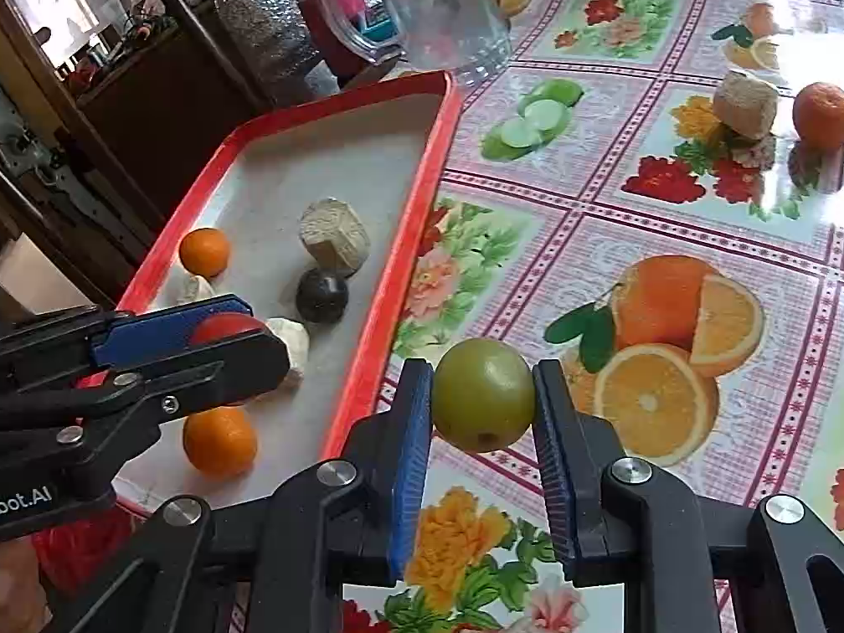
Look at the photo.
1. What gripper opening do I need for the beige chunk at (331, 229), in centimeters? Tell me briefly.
I'd say 3.1 centimetres.
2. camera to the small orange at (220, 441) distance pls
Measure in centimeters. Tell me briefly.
Roughly 18.5 centimetres from the viewpoint.
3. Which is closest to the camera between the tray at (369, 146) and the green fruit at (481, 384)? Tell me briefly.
The green fruit is nearer.
